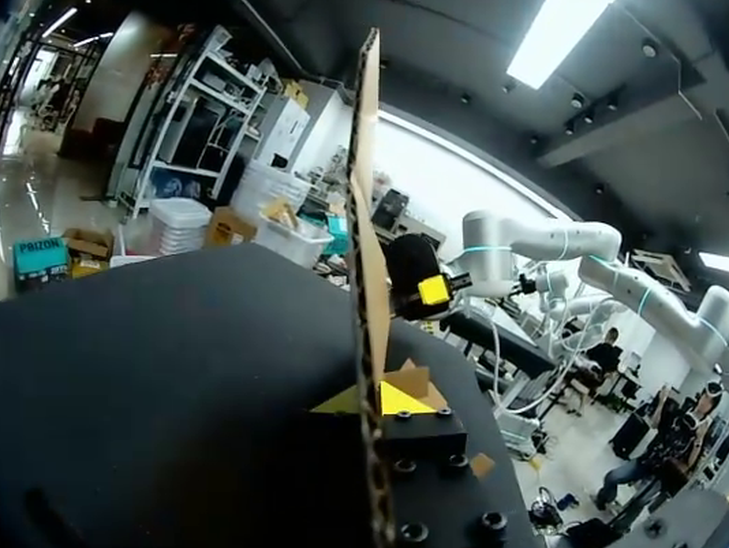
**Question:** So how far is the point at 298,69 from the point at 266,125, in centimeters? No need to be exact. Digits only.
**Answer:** 167

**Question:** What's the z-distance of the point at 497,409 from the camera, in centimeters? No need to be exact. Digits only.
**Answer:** 138

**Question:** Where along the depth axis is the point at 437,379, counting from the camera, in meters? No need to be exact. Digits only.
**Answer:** 0.52

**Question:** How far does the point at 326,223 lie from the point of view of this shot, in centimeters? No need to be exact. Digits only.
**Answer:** 161

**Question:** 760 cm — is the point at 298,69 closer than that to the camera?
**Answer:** yes

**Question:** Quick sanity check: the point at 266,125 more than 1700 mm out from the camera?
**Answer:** yes

